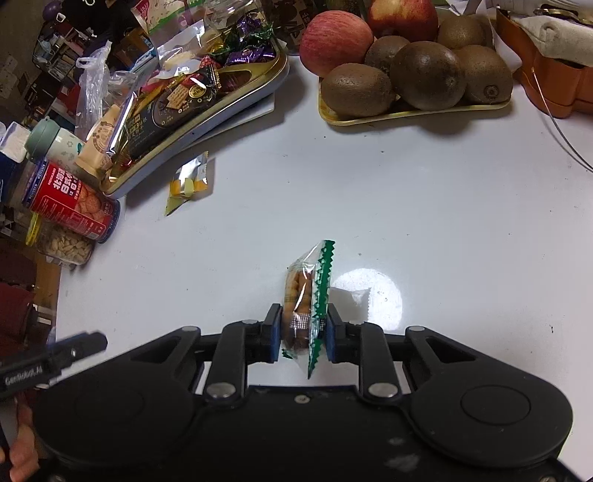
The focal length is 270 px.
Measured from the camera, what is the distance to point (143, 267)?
0.285 m

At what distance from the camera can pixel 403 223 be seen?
19.0 cm

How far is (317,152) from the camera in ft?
0.790

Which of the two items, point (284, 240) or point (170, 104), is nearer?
point (284, 240)

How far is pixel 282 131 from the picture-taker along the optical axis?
0.268 m

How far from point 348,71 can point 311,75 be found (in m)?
0.113

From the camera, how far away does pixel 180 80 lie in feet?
0.844

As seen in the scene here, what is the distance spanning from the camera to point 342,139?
0.236 meters

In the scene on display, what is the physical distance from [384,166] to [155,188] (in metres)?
0.287

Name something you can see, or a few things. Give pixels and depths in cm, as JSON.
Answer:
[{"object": "wrapped cookie", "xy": [306, 293], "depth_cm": 12.6}, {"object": "yellow plate", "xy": [405, 112], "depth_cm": 20.4}, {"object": "white table", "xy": [426, 223], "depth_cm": 18.4}, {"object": "small yellow snack pack", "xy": [187, 185], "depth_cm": 27.5}, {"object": "red can", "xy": [70, 202], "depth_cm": 27.3}, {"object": "gold tray", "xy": [222, 100], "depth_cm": 24.3}]

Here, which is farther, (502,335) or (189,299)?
(189,299)

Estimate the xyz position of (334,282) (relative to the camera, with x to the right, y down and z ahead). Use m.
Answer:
(0.022, 0.028, 0.196)

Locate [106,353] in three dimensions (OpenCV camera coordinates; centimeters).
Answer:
(-25.6, 14.3, 27.1)

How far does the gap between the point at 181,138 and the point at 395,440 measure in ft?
1.011

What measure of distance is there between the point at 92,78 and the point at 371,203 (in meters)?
0.580

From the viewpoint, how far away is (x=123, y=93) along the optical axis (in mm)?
450

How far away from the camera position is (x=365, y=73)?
0.627 ft

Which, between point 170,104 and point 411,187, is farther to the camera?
point 170,104
